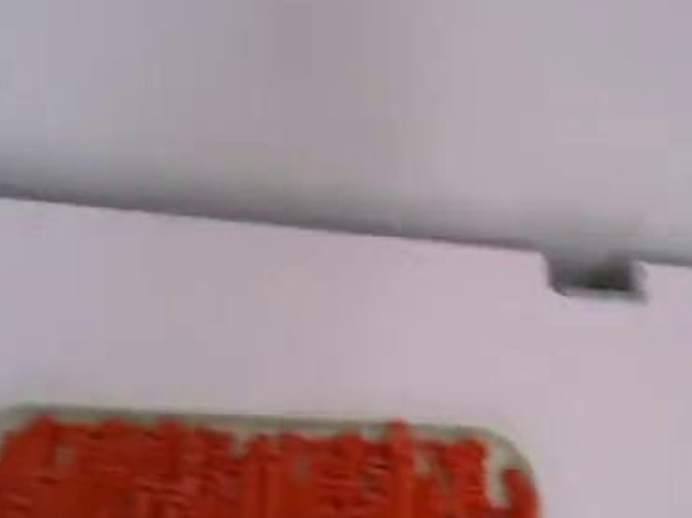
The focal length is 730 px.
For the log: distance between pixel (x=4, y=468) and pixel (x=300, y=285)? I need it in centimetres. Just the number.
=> 16.2
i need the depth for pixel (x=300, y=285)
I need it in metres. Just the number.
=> 0.401
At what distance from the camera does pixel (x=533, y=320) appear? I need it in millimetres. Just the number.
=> 412
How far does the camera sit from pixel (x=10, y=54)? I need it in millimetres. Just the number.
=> 356
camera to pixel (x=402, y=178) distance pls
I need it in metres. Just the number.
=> 0.419
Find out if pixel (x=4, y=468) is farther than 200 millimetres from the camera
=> Yep.
